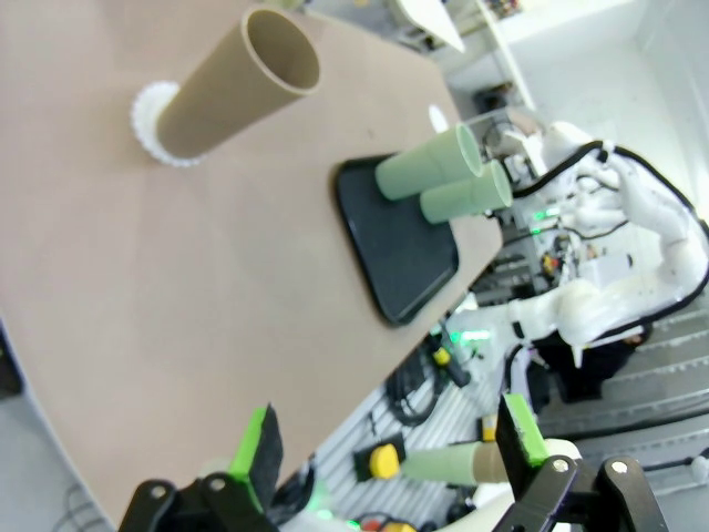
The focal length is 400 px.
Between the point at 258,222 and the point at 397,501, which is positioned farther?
the point at 397,501

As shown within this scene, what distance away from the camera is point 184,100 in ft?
1.020

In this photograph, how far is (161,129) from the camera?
0.346 meters

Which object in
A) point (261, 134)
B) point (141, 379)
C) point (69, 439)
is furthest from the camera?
point (261, 134)

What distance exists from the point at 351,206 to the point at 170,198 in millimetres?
279

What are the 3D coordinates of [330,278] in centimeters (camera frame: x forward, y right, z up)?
(56.3, -2.2, -0.5)

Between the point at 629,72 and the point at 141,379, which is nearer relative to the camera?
the point at 141,379

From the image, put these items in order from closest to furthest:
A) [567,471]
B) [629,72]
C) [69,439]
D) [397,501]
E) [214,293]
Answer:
1. [567,471]
2. [69,439]
3. [214,293]
4. [397,501]
5. [629,72]

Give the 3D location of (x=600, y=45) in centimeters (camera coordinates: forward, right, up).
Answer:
(298.7, 254.3, 228.6)

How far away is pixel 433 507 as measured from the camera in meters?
0.862

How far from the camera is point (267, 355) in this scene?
43.5cm

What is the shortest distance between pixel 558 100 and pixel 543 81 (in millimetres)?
252

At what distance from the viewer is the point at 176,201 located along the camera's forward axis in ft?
1.295

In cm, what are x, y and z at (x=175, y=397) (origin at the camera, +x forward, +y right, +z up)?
(33.9, -15.8, -11.3)

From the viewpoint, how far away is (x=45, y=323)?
0.248 metres

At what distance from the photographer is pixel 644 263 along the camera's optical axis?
3.235m

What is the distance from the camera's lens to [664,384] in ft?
8.931

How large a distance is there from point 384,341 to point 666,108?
4.153 m

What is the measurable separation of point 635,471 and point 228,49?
1.087ft

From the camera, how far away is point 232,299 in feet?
1.383

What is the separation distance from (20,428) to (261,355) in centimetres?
26.8

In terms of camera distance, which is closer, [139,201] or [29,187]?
[29,187]

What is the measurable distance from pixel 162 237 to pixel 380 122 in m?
0.490
